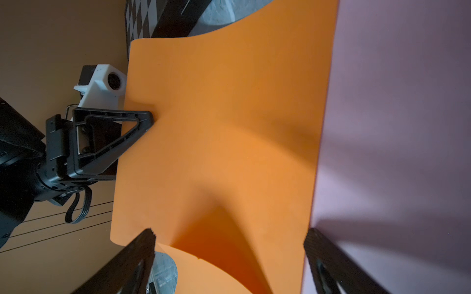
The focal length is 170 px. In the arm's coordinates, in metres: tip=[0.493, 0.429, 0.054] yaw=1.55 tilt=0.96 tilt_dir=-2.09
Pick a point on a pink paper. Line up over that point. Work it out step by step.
Pink paper: at (395, 153)
Where the gripper would land: (271, 218)
Offset right in the picture ≈ 0.060 m
Offset up in the picture ≈ 0.049 m
Picture right, in the arm's axes = (cos(yaw), sin(yaw)) = (cos(1.55), sin(1.55)) = (0.021, 1.000)
Picture up, in the arm's axes = (-sin(yaw), cos(yaw)) = (-1.000, 0.021)
Move = offset right · picture right + offset up · picture up = 0.060 · (0.021, 1.000) + 0.049 · (-1.000, 0.021) = (-0.048, 0.061) m
Target = tip + move = (0.493, 0.429) + (-0.048, 0.061) = (0.445, 0.490) m
Distance to move = √((-0.048)² + 0.061²) = 0.078 m
Lined up before moving (within 0.02 m)? 0.078 ≥ 0.02, so no
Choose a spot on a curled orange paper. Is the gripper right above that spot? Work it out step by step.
Curled orange paper: at (229, 127)
Where the gripper would land: (271, 218)
Offset right in the picture ≈ -0.039 m
Offset up in the picture ≈ 0.061 m
Picture right, in the arm's axes = (cos(yaw), sin(yaw)) = (cos(1.55), sin(1.55)) = (0.021, 1.000)
Picture up, in the arm's axes = (-sin(yaw), cos(yaw)) = (-1.000, 0.021)
Move = offset right · picture right + offset up · picture up = -0.039 · (0.021, 1.000) + 0.061 · (-1.000, 0.021) = (-0.062, -0.038) m
Target = tip + move = (0.493, 0.429) + (-0.062, -0.038) = (0.431, 0.391) m
Distance to move = √((-0.062)² + (-0.038)²) = 0.073 m
Lined up (within 0.02 m)? 0.073 ≥ 0.02, so no
